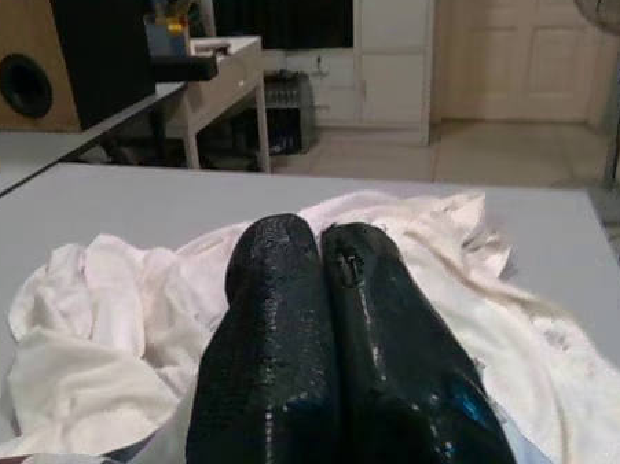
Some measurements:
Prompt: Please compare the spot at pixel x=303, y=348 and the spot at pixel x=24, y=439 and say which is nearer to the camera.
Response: Looks like the spot at pixel x=303, y=348.

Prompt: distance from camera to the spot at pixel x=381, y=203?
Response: Depth: 544mm.

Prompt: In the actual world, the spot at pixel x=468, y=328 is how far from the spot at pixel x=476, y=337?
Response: Roughly 8mm.

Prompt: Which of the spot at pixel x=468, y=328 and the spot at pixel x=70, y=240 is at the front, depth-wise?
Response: The closer one is the spot at pixel x=468, y=328.

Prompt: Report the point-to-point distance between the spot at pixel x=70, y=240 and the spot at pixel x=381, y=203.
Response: That's roughly 343mm.

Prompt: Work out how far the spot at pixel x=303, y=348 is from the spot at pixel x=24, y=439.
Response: approx 317mm

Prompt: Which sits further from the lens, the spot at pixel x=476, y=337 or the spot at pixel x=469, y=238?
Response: The spot at pixel x=469, y=238 is deeper.

